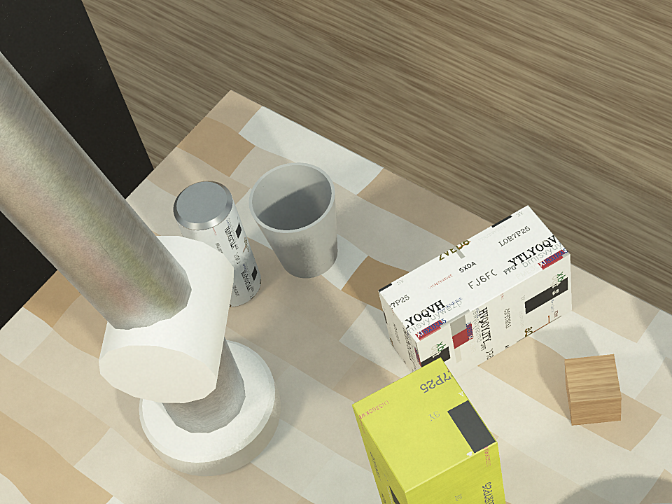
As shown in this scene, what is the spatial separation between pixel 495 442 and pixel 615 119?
1.440 metres

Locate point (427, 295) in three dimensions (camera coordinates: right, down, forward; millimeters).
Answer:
(77, 37, 1168)

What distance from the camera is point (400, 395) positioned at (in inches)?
38.84

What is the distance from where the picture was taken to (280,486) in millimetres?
1191

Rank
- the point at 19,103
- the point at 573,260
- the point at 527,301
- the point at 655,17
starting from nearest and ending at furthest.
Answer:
the point at 19,103, the point at 527,301, the point at 573,260, the point at 655,17

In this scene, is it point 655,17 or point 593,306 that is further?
point 655,17

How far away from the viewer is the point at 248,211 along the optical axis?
1.365 m

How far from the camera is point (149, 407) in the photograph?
121.4cm

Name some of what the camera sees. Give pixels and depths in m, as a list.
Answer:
- box (479, 295): 1.160 m
- cup (295, 208): 1.311 m

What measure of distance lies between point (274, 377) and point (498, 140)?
3.789ft

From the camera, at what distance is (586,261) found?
2157 mm

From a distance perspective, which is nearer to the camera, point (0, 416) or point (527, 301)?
point (527, 301)

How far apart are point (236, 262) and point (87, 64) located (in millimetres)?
480

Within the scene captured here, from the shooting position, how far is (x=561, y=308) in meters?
1.230

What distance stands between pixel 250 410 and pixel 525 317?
0.251 meters

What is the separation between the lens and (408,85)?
2.419 meters

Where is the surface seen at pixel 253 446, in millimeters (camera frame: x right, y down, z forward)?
(-71, 167, 1191)

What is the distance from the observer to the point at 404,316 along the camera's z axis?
1160mm
